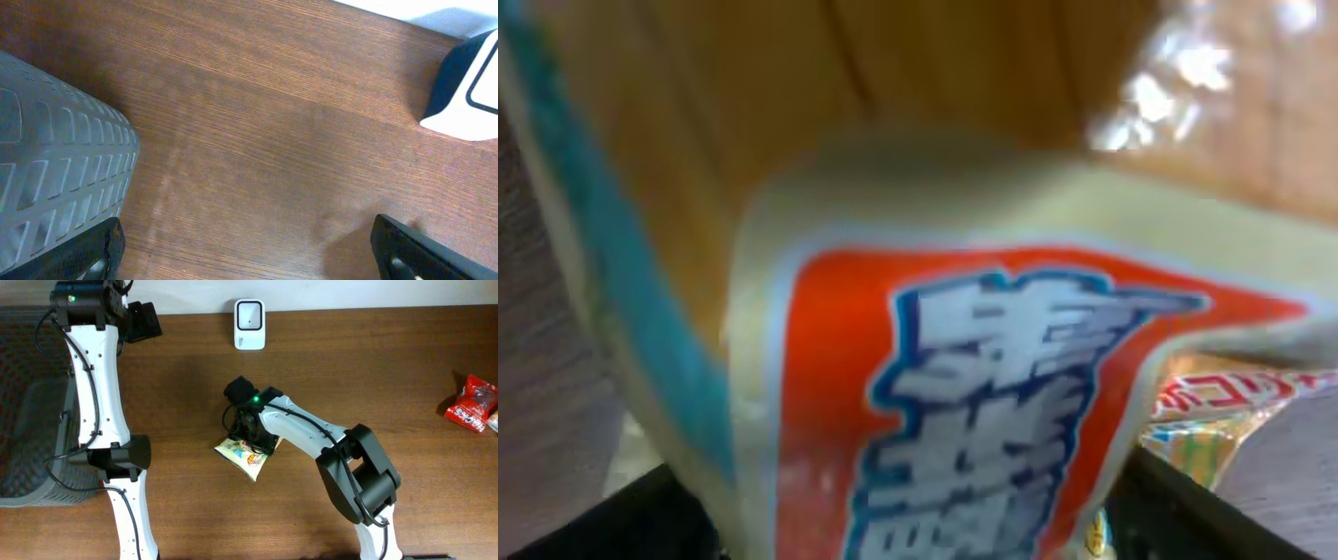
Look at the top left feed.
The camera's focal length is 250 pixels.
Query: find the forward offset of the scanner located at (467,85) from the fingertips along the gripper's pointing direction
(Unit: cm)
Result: About 22.5 cm along the axis.
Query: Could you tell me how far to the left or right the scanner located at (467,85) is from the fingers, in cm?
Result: 25.9 cm right, approximately.
